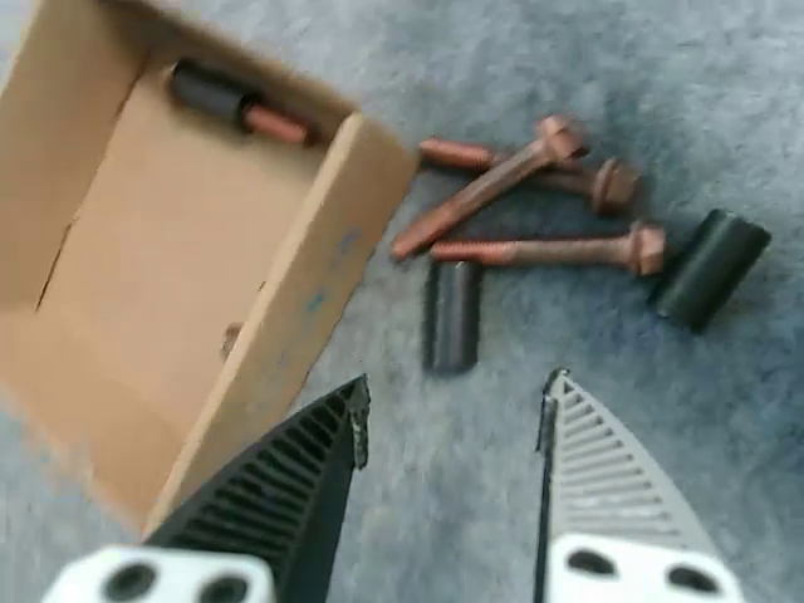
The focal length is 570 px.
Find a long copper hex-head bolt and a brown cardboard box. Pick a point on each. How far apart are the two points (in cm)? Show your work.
Long copper hex-head bolt: pixel (557, 145), depth ≈ 16.7 cm
Brown cardboard box: pixel (157, 226), depth ≈ 25.6 cm
Gap across the image ≈ 15.6 cm
Depth gap = 25.6 - 16.7 = 8.9 cm
Straight-line distance = √(gap across the image² + depth gap²) = √(15.6² + 8.9²) = 18.0 cm
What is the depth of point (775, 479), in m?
0.164
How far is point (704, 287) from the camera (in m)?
0.159
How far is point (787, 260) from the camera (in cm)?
16.5
